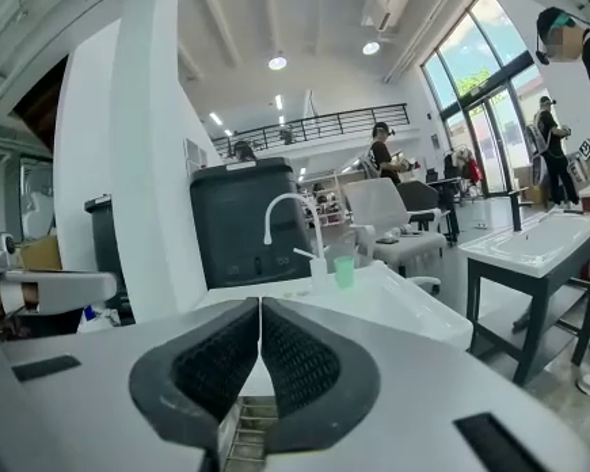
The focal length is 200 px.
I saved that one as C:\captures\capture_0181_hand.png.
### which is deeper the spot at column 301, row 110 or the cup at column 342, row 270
Comparing how far the spot at column 301, row 110 and the cup at column 342, row 270 are from the camera, the farther is the spot at column 301, row 110.

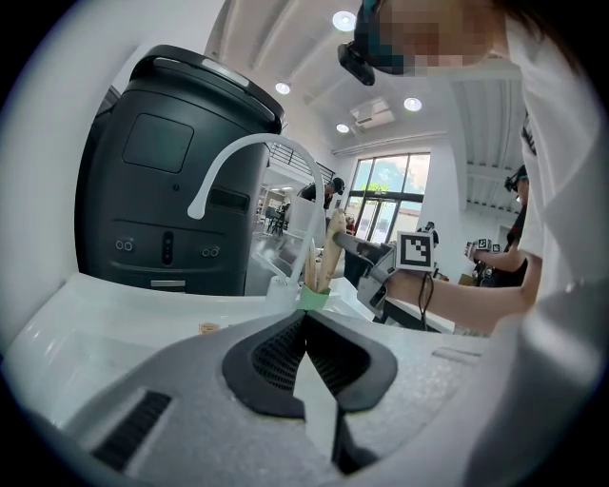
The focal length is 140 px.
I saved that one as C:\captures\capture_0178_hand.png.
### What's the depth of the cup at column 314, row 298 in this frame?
From where the picture was taken, the cup at column 314, row 298 is about 0.30 meters away.

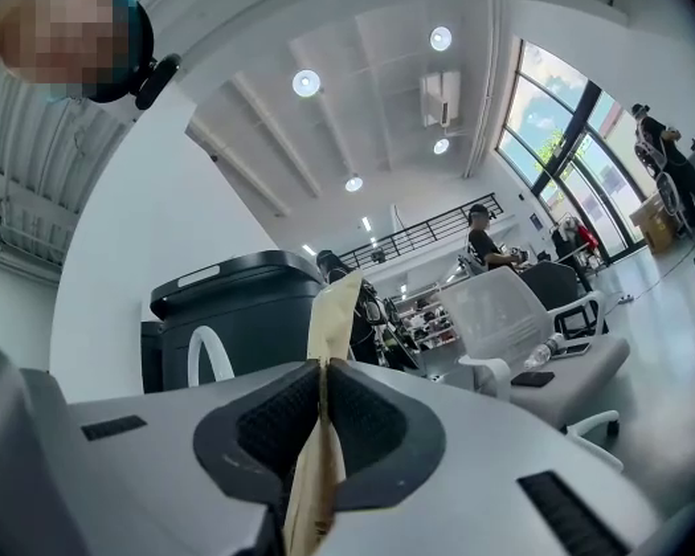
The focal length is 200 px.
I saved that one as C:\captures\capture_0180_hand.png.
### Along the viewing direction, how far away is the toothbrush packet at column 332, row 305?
In this image, the depth of the toothbrush packet at column 332, row 305 is roughly 0.13 meters.

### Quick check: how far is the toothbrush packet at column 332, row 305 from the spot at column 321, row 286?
Straight-line distance, the toothbrush packet at column 332, row 305 to the spot at column 321, row 286: 0.42 meters.

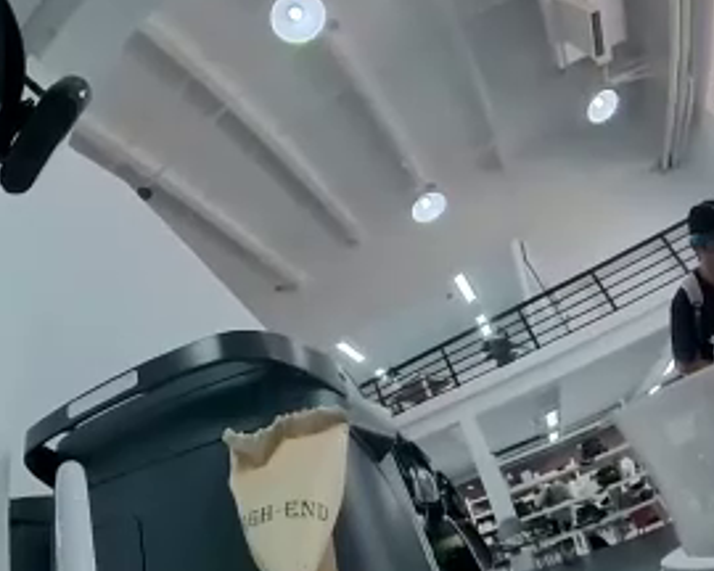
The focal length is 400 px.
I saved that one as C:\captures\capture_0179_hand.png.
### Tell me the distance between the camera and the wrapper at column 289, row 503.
The estimated depth of the wrapper at column 289, row 503 from the camera is 0.10 meters.

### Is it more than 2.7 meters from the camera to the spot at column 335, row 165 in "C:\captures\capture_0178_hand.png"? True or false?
true

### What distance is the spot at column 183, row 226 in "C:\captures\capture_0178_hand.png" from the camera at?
The range from the camera to the spot at column 183, row 226 in "C:\captures\capture_0178_hand.png" is 0.31 meters.

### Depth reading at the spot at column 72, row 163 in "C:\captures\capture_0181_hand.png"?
The distance from the camera to the spot at column 72, row 163 in "C:\captures\capture_0181_hand.png" is 0.80 meters.

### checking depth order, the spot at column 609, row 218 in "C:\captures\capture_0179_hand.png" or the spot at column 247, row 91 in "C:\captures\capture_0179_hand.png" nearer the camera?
The spot at column 609, row 218 in "C:\captures\capture_0179_hand.png" and the spot at column 247, row 91 in "C:\captures\capture_0179_hand.png" differ in depth, and the closer of them is the spot at column 247, row 91 in "C:\captures\capture_0179_hand.png".

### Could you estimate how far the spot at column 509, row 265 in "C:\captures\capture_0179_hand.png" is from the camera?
The z-distance from the camera to the spot at column 509, row 265 in "C:\captures\capture_0179_hand.png" is 5.89 meters.

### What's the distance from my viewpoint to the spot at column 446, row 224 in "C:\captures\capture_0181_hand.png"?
The camera depth at the spot at column 446, row 224 in "C:\captures\capture_0181_hand.png" is 2.31 meters.

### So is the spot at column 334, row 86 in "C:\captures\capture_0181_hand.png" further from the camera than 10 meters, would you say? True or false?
false

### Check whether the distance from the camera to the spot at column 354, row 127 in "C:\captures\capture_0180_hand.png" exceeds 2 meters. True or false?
true

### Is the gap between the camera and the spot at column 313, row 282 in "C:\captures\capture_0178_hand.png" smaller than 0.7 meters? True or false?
true

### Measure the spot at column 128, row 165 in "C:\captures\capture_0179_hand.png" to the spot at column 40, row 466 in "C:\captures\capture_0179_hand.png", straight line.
The segment joining the spot at column 128, row 165 in "C:\captures\capture_0179_hand.png" and the spot at column 40, row 466 in "C:\captures\capture_0179_hand.png" has a length of 5.04 meters.

